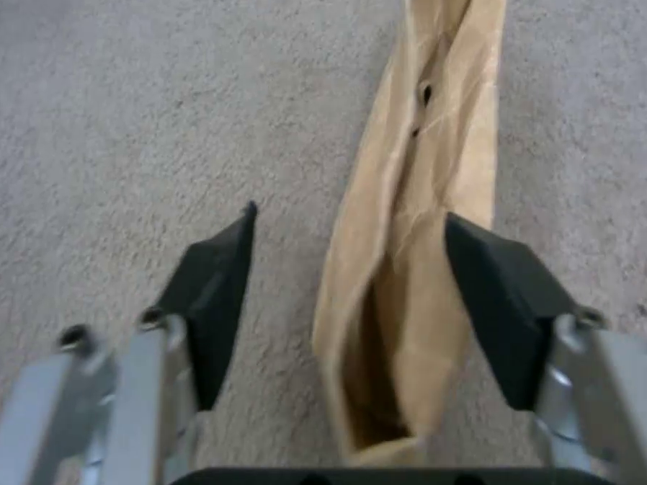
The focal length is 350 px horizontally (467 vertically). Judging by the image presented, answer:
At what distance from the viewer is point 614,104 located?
216 millimetres

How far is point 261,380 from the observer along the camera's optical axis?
0.528 feet

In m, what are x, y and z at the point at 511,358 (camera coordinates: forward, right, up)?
(0.088, 0.048, -0.022)

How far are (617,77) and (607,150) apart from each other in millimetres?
50

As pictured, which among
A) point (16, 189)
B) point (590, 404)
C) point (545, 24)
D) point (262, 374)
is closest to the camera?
point (590, 404)

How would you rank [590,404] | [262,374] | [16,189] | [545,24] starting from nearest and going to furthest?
[590,404] < [262,374] < [16,189] < [545,24]

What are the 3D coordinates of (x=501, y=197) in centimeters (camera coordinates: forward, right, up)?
(19.2, 9.8, 1.8)

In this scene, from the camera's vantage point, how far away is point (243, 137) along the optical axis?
0.214 metres

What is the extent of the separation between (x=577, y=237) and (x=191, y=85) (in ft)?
0.778

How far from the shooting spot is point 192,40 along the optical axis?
0.245 metres

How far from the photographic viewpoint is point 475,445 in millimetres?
140

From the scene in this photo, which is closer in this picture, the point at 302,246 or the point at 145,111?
the point at 302,246

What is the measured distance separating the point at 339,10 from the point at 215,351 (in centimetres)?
21.8

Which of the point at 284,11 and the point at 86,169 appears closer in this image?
the point at 86,169

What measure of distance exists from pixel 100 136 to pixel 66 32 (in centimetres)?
8.5

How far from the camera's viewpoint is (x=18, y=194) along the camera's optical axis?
200 millimetres

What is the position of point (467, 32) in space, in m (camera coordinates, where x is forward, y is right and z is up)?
(0.165, 0.068, 0.074)

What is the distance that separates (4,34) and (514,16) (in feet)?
1.176

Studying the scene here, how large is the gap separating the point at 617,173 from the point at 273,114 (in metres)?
0.202

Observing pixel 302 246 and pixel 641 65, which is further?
pixel 641 65

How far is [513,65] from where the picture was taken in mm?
230

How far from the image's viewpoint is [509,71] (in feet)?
0.748

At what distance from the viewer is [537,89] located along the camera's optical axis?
222mm
